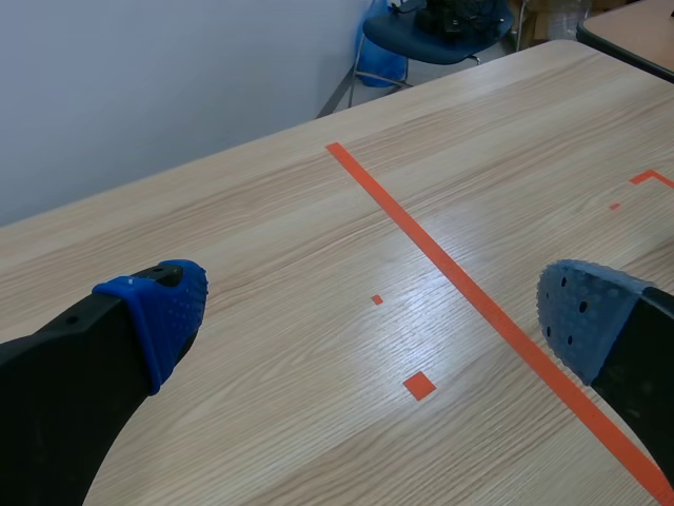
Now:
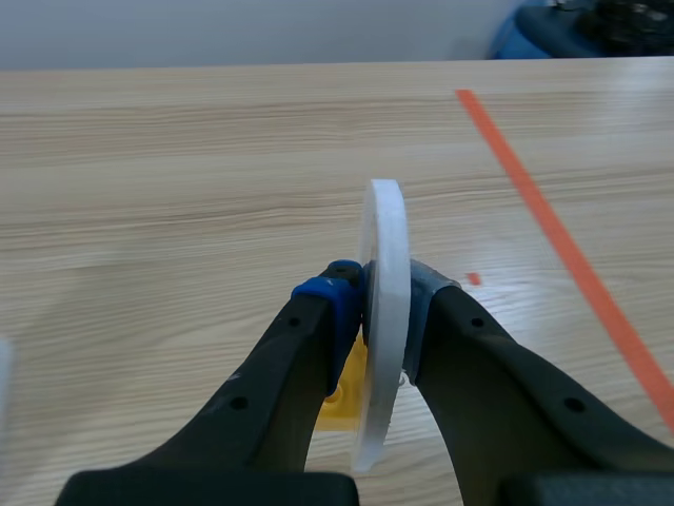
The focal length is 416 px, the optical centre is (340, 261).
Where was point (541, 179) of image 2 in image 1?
[407, 203]
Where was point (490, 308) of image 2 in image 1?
[393, 317]
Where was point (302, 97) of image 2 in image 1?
[208, 191]
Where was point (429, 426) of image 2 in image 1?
[373, 414]
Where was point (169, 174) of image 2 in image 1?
hidden
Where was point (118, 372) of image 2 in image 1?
[147, 460]
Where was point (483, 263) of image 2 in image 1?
[381, 284]
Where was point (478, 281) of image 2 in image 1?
[381, 300]
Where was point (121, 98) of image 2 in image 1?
[57, 240]
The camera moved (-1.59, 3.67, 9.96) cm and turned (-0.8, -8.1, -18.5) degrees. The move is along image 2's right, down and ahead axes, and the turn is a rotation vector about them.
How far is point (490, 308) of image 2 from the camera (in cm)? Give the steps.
Same point in image 1: (393, 317)
Lens distortion: small
Corrected for the turn = (393, 317) rotated by (0.8, 8.1, 18.5) degrees = (433, 336)
Disparity in x = 433 − 490 = -57 px
Pixels from centre = 433 − 340 = 93 px
Depth = (focal length × move right − pixels from centre × move ahead) ÷ disparity = (416 × (-1.59) − 93 × 9.96) ÷ (-57) = (-661.44 − 926.28) ÷ (-57) = -1587.72 ÷ (-57) = 27.9 cm
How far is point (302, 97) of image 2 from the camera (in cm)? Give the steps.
Same point in image 1: (208, 191)
Lens distortion: small
Corrected for the turn = (208, 191) rotated by (0.8, 8.1, 18.5) degrees = (298, 159)
Disparity in y = 159 − 97 = 62 px
Pixels from centre = 159 − 261 = -102 px
Depth = (focal length × move down − pixels from centre × move ahead) ÷ disparity = (416 × 3.67 − (-102) × 9.96) ÷ 62 = (1526.72 − (-1015.92)) ÷ 62 = 2542.64 ÷ 62 = 41.0 cm
